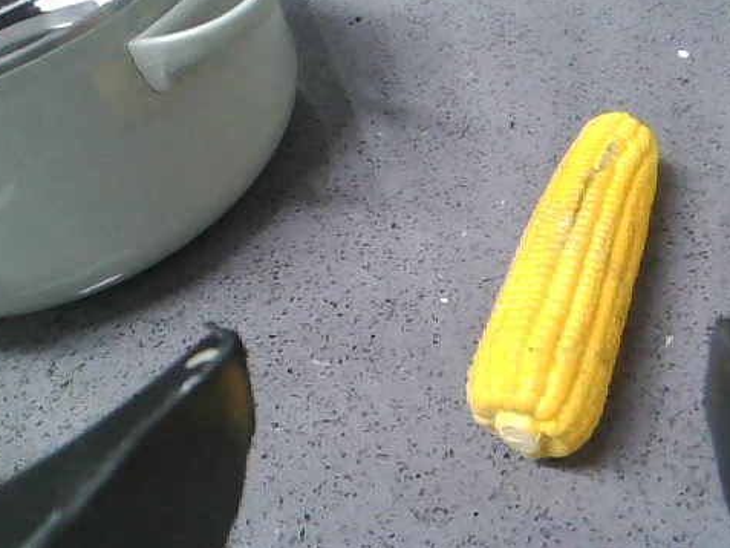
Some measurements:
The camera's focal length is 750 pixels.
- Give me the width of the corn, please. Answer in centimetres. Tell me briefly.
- That'd be about 5 cm.
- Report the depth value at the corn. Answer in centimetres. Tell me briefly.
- I'd say 26 cm.
